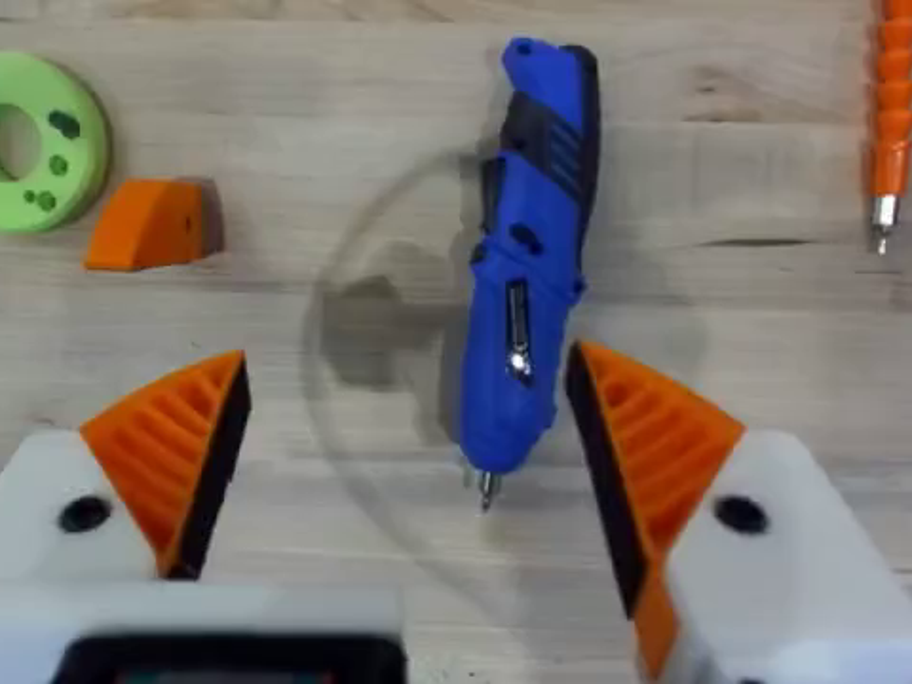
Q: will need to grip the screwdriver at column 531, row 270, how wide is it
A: 5 cm
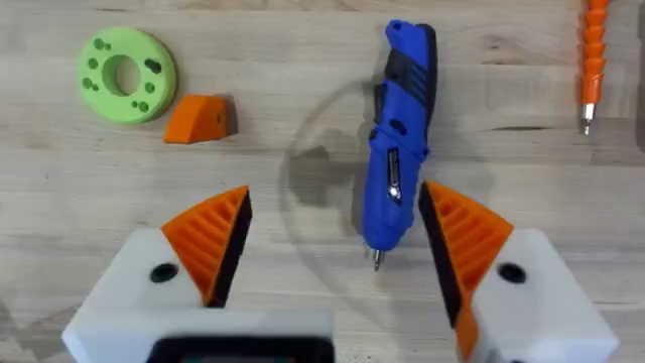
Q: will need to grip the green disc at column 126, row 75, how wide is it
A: 9 cm
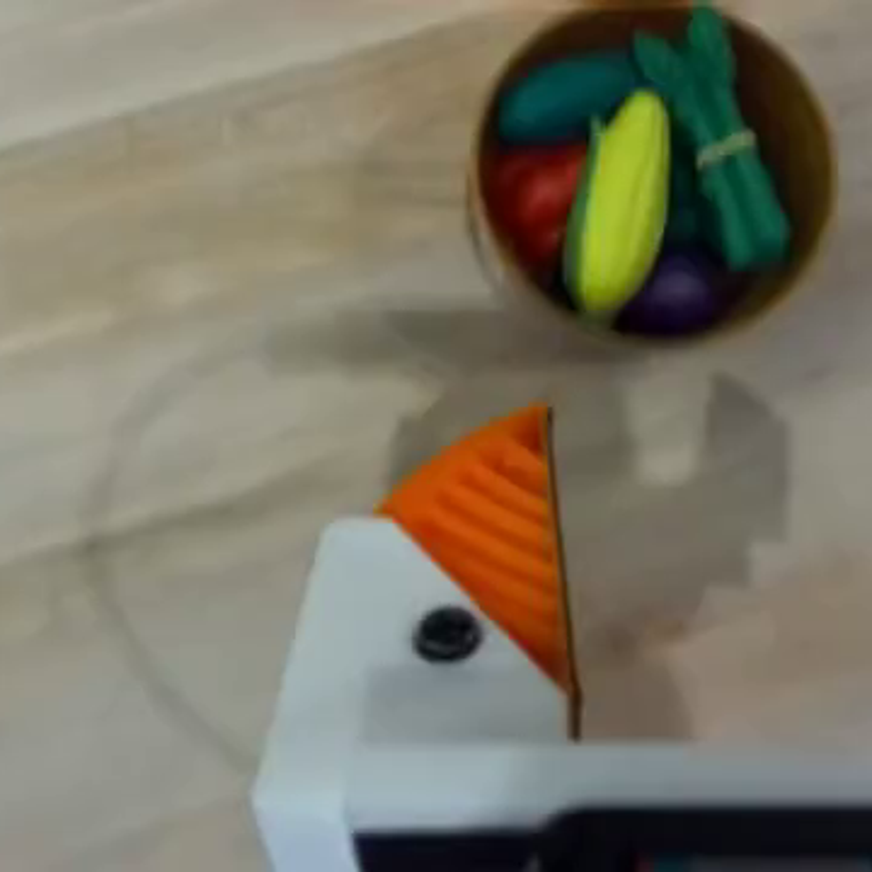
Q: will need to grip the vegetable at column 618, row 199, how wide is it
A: 4 cm
